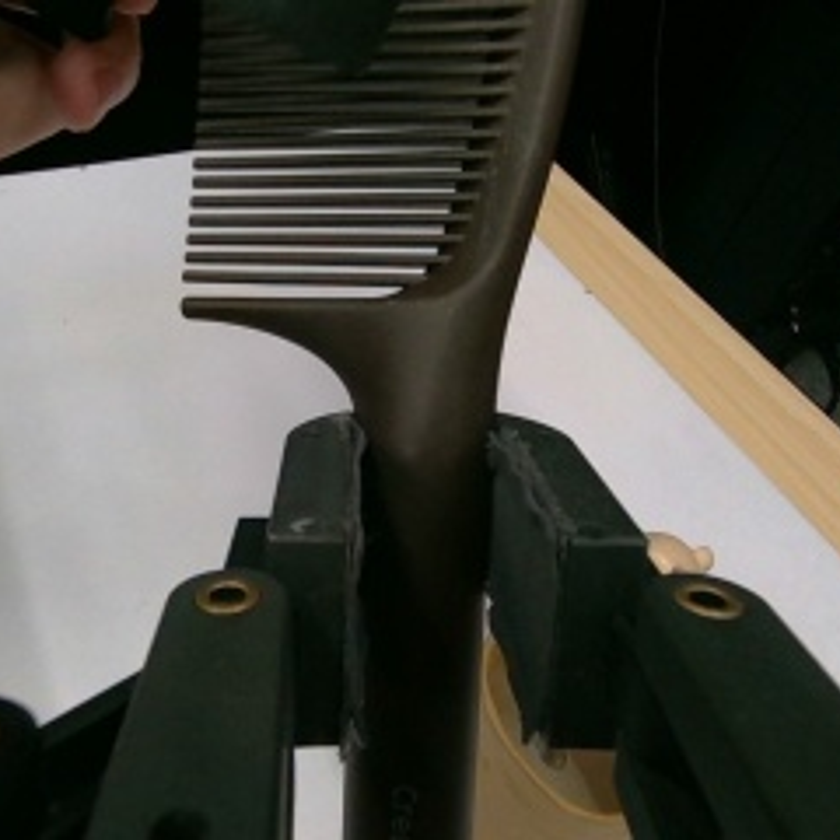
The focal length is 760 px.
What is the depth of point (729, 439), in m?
0.393
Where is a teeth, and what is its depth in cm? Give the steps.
Location: (344, 159)
Endpoints: (197, 137), (487, 145)
Span in pixels = sqrt((487 - 197)^2 + (145 - 137)^2) = 290 px
Physical span: about 3.3 cm
Depth = focal length * physical span / span in pixels = 760 * 3.3 / 290 = 8.6 cm
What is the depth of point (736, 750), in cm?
5.0
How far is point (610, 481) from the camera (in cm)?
36.3
